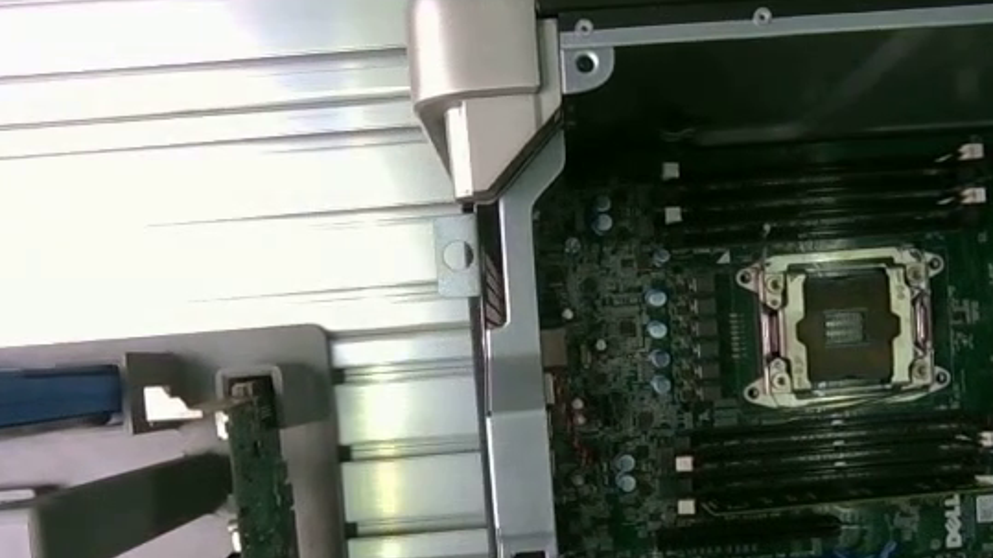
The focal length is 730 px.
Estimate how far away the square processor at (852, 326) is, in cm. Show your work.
Real span ~ 8.4 cm
Edge pixels: (759, 332), (930, 321)
Apparent span = sqrt((930 - 759)**2 + (332 - 321)**2) = 171 px
Depth = focal length * real span / apparent span = 730 * 8.4 / 171 = 35.9 cm
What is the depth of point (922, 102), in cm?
30.5
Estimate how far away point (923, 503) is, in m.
0.355
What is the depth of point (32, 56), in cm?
36.0
